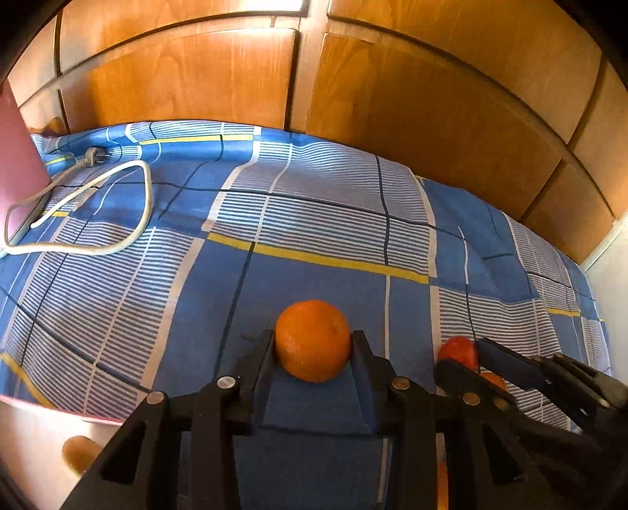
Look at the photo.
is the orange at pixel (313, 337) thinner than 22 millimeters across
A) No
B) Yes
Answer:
A)
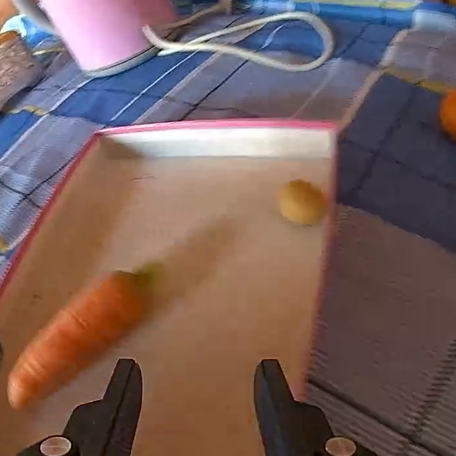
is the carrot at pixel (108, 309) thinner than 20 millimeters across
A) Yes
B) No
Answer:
B)
